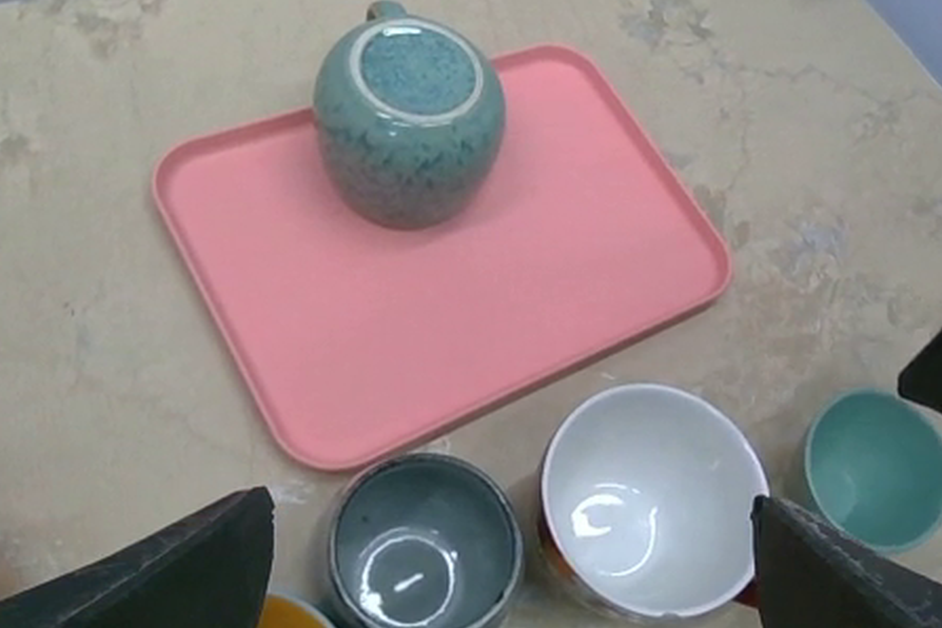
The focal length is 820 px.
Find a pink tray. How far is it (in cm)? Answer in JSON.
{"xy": [369, 338], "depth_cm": 45.9}
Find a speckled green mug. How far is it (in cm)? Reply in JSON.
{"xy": [407, 97], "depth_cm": 42.8}
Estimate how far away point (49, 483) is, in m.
0.387
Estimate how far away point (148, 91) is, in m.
0.491
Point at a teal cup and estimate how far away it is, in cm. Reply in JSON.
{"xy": [875, 471], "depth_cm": 48.4}
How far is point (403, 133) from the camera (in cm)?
42.1
